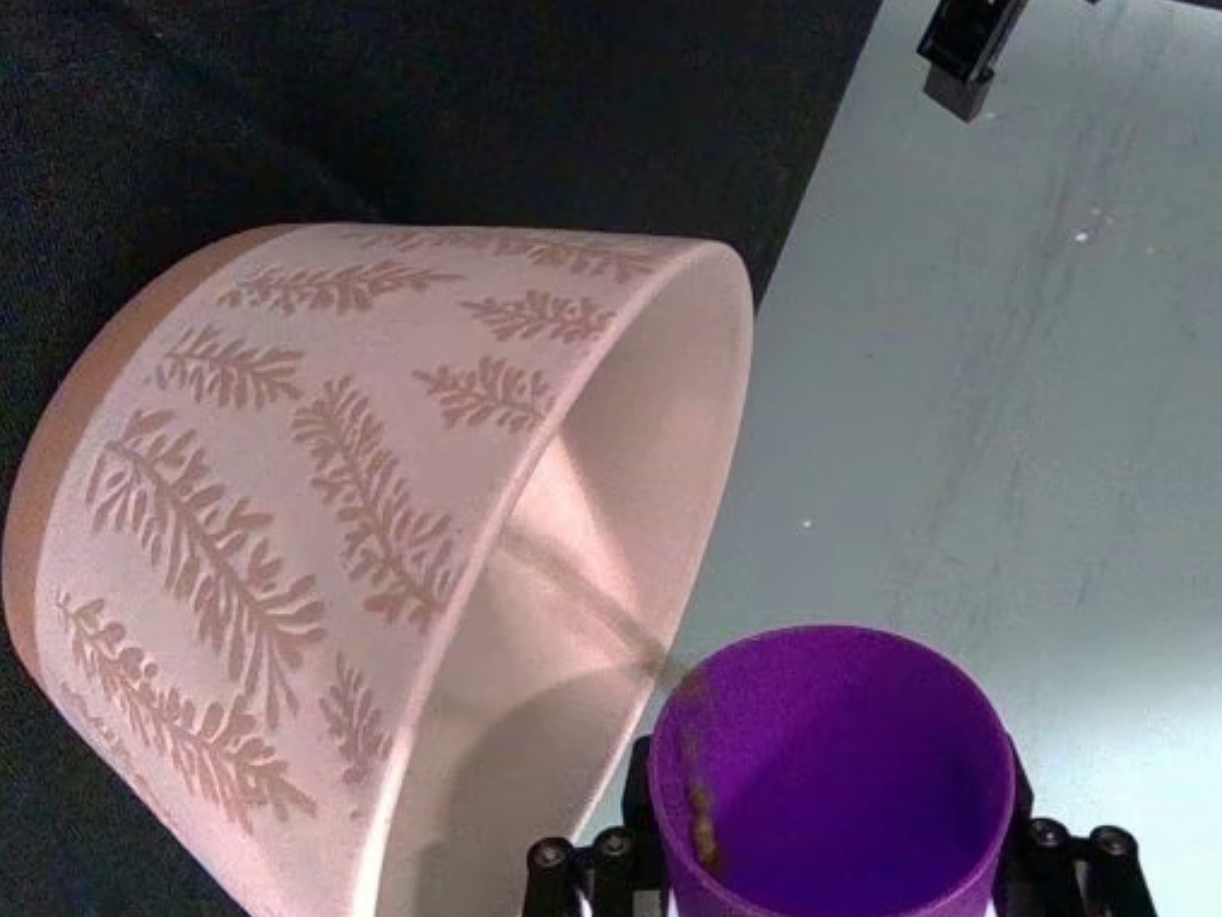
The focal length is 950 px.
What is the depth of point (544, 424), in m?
0.109
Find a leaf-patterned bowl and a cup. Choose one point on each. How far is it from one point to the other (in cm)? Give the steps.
Leaf-patterned bowl: pixel (275, 465), depth ≈ 11.5 cm
Cup: pixel (833, 793), depth ≈ 16.5 cm
Gap in the image plane ≈ 9.4 cm
Depth gap = 16.5 - 11.5 = 5.0 cm
Distance = √(gap in the image plane² + depth gap²) = √(9.4² + 5.0²) = 10.6 cm
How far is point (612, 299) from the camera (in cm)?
12.3
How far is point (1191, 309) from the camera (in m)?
0.805
